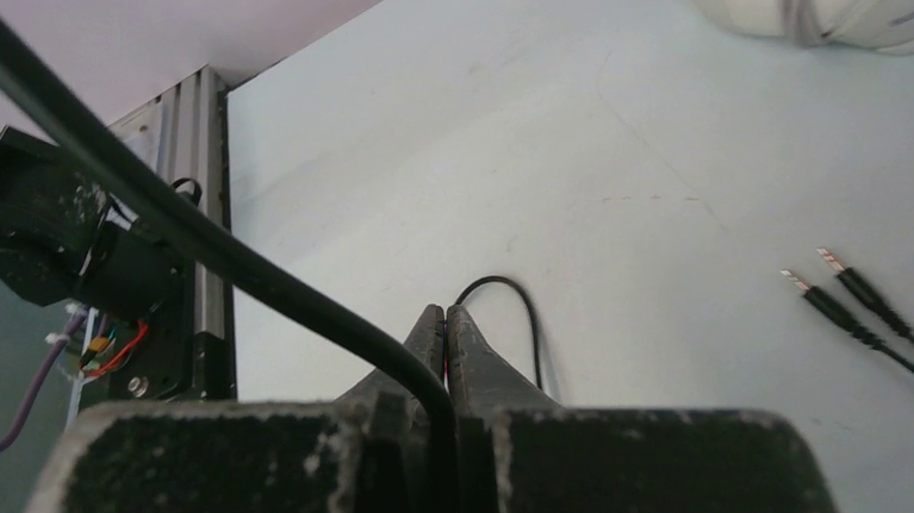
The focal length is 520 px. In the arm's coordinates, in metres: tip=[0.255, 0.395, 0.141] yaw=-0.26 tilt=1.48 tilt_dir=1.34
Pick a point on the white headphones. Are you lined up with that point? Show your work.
White headphones: at (875, 10)
Spot straight below the gripper: (550, 430)
Error right in the picture: about 0.192 m
Error up in the picture: about 0.168 m
Picture right, in the arm's axes = (cos(yaw), sin(yaw)) = (cos(-0.26), sin(-0.26)) = (0.966, -0.257)
Picture up, in the arm's axes = (-sin(yaw), cos(yaw)) = (0.257, 0.966)
Move = error right * picture right + error up * picture up = 0.192 * (0.966, -0.257) + 0.168 * (0.257, 0.966) = (0.229, 0.113) m
New position = tip + move = (0.255, 0.395) + (0.229, 0.113) = (0.484, 0.508) m
Distance to move = sqrt(0.229^2 + 0.113^2) = 0.255 m
Lined up (within 0.02 m)? 0.255 >= 0.02, so no
